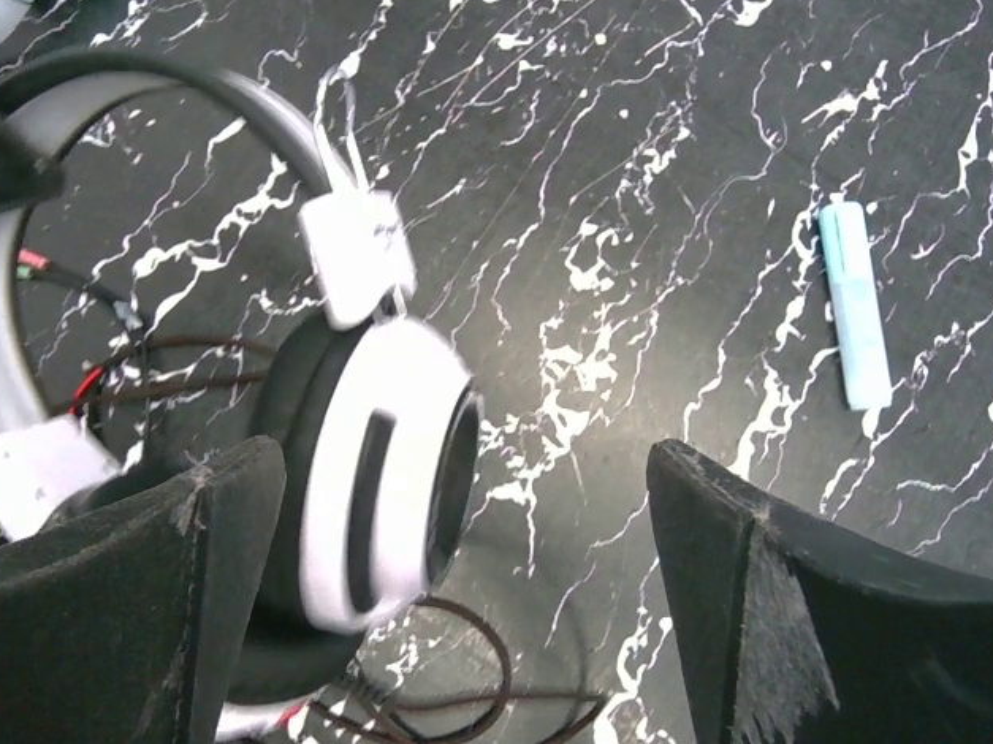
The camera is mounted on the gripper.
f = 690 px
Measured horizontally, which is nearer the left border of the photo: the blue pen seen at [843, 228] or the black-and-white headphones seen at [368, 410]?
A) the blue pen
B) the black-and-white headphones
B
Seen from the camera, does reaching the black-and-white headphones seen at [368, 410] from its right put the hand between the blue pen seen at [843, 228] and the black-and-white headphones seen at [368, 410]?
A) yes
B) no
A
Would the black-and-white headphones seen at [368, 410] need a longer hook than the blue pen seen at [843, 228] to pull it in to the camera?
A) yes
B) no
B
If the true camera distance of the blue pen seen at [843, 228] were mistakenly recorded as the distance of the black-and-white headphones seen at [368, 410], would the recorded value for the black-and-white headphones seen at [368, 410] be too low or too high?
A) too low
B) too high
B
